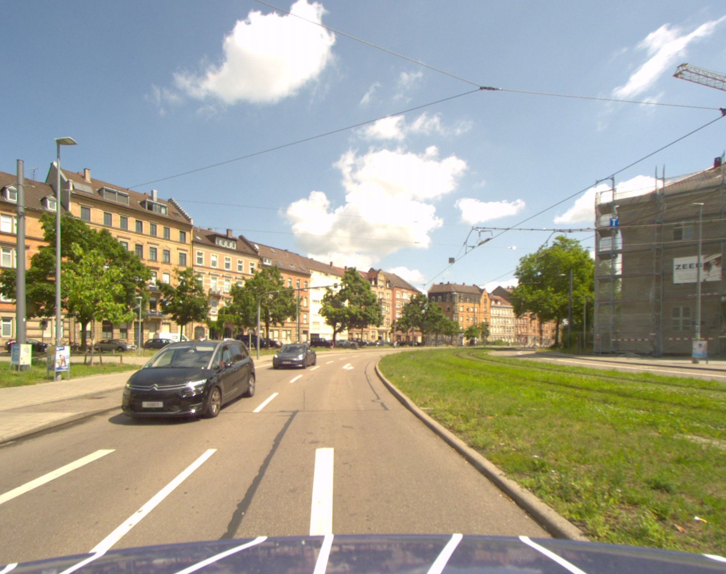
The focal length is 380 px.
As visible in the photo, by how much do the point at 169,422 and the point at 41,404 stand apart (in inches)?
211

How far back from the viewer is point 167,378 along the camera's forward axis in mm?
7005

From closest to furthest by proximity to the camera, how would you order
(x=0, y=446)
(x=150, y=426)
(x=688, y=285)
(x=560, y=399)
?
(x=0, y=446), (x=150, y=426), (x=560, y=399), (x=688, y=285)

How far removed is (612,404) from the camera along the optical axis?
9.23 metres

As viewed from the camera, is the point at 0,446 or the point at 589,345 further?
the point at 589,345

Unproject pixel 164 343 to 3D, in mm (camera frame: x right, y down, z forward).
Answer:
(-21926, 6150, 39274)

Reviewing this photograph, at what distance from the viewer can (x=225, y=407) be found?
315 inches

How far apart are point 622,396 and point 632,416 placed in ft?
8.64

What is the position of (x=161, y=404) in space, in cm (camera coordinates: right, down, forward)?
(-376, 215, 648)

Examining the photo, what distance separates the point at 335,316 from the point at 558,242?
36.4m

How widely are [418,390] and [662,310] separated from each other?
2983 centimetres

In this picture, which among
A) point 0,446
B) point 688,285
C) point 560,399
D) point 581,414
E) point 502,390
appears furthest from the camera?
point 688,285

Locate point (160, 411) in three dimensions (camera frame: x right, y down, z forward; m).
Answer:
(-3.79, 2.29, 6.48)

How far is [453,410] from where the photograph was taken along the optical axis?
7.89m

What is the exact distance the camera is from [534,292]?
2270 inches

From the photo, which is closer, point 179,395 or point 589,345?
point 179,395

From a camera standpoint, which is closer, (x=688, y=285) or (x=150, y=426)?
(x=150, y=426)

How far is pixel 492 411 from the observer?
8033 mm

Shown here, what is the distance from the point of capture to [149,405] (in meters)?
6.55

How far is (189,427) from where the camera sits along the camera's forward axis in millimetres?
6913

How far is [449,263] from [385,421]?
14.8 metres

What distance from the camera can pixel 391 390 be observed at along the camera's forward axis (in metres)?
11.4

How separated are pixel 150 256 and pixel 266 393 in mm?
48202
